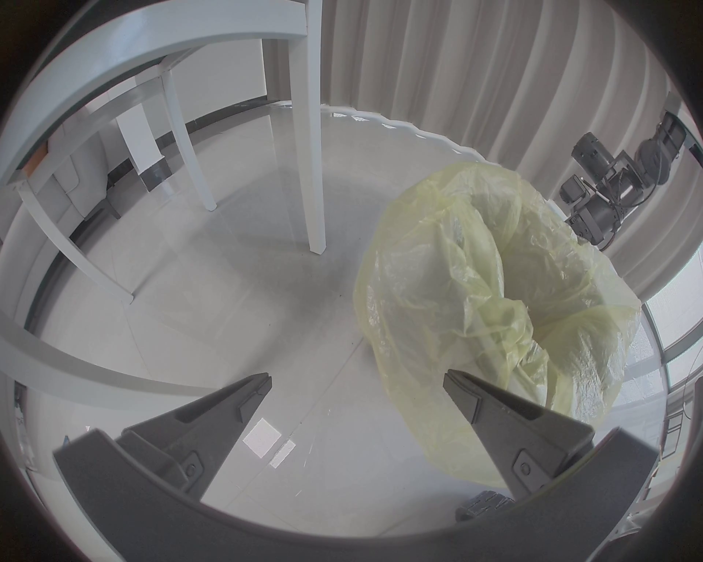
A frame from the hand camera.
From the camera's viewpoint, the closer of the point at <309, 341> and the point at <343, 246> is the point at <309, 341>.
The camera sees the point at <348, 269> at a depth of 38.9 cm.
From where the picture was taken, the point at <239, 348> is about 28.8 cm away.
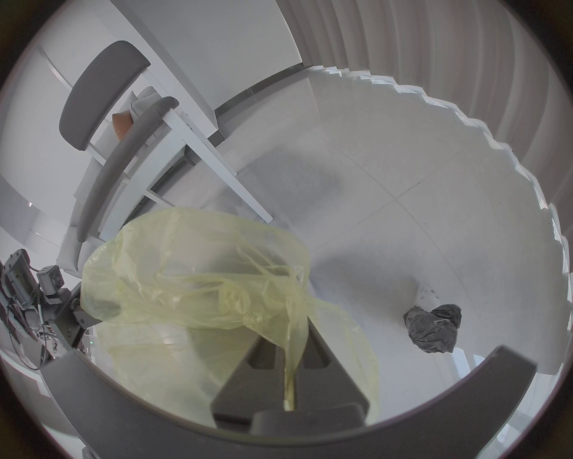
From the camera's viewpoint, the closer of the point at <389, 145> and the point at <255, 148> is the point at <389, 145>.
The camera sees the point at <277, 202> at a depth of 56.3 cm.
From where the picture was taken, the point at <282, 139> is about 72.5 cm away.
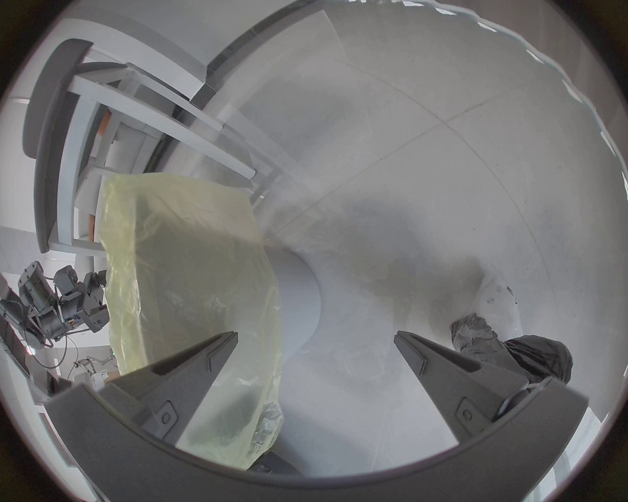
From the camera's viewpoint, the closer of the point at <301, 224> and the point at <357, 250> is the point at <357, 250>.
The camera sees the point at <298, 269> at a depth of 26.1 cm.
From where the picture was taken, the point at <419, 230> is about 21.5 cm away.
